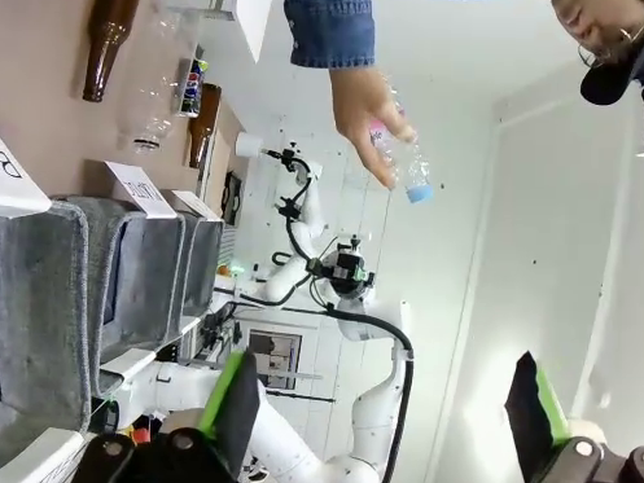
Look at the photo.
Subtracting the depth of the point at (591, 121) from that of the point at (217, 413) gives -237 cm.
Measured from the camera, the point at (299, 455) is 97 cm away.
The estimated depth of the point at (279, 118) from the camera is 371 cm.
